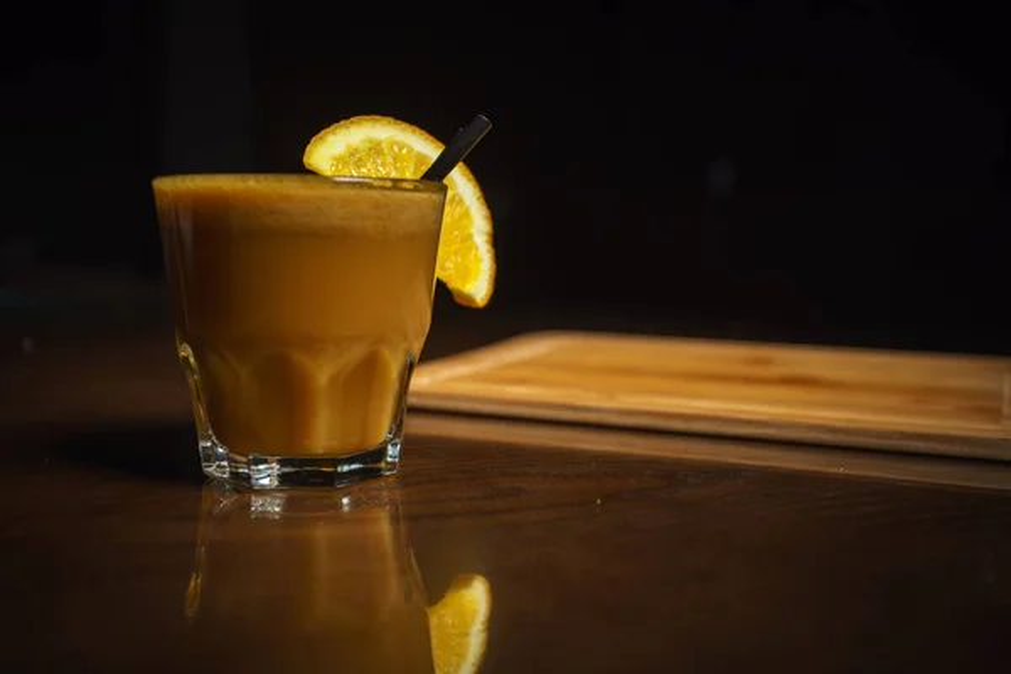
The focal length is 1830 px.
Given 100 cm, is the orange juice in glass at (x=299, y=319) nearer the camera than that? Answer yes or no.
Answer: yes
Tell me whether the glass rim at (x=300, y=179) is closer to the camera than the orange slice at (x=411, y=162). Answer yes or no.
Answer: yes
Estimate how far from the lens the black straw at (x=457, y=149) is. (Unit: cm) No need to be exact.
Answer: Depth: 55 cm.
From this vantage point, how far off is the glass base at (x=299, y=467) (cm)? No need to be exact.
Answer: I'd say 53 cm.
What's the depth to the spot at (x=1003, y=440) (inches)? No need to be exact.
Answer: I'd say 22 in.
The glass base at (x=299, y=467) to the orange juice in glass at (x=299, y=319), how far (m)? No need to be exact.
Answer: Looks like 0.04 m.
